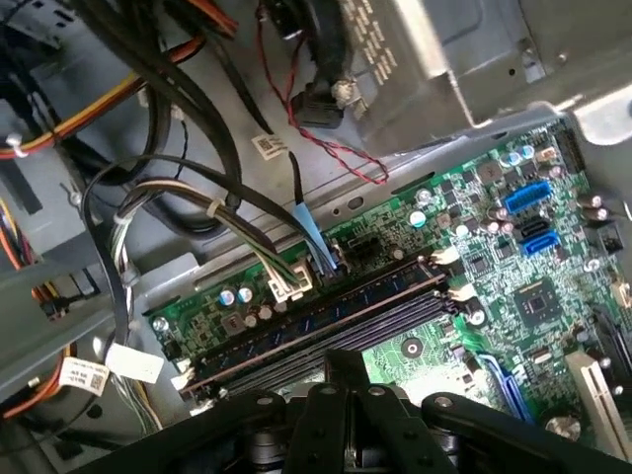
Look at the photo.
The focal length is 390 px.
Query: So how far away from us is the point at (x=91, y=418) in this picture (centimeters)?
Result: 23.4 cm
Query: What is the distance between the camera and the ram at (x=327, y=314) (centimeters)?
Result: 19.3 cm
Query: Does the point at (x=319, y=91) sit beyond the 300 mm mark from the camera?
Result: No
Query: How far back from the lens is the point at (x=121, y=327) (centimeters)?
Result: 17.9 cm
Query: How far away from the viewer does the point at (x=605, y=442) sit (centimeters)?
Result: 21.3 cm
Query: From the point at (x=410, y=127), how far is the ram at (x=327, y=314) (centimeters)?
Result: 11.1 cm
